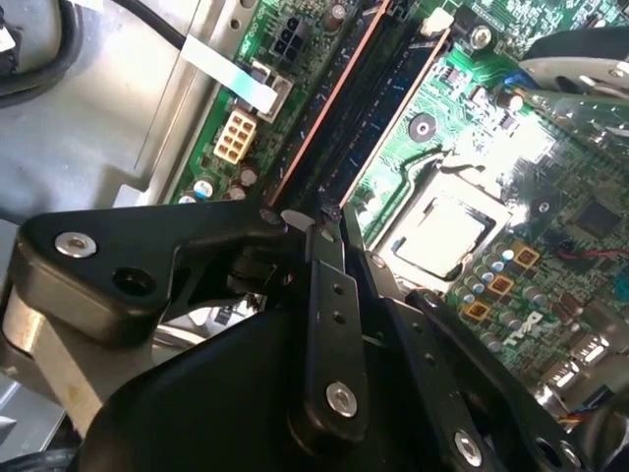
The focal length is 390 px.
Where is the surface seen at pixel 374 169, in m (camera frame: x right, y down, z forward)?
(0.027, -0.029, 0.171)

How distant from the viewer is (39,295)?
65 millimetres

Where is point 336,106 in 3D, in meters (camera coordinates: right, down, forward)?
(0.009, -0.050, 0.152)

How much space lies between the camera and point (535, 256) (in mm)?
192

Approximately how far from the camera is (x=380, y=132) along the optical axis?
0.138 meters

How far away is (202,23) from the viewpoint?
6.07 inches

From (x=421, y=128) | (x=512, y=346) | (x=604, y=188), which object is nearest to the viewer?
(x=421, y=128)

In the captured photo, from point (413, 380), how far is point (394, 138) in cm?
11.5

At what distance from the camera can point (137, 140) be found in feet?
0.569

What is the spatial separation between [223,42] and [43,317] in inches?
4.97

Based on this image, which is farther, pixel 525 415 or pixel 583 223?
pixel 583 223

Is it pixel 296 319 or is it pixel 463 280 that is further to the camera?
pixel 463 280

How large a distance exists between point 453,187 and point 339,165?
2.20 inches

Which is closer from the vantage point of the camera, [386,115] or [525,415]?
[525,415]

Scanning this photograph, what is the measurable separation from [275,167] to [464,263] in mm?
105

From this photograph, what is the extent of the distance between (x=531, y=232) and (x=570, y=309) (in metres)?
0.062

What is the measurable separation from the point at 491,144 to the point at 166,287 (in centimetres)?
15.3

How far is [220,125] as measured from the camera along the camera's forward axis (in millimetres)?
158

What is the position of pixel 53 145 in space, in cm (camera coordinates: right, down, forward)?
(-11.6, -4.0, 17.2)

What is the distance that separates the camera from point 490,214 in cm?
18.1

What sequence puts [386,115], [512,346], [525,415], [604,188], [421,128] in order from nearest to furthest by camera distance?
[525,415], [386,115], [421,128], [604,188], [512,346]

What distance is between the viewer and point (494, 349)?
218mm

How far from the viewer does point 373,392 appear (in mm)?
77
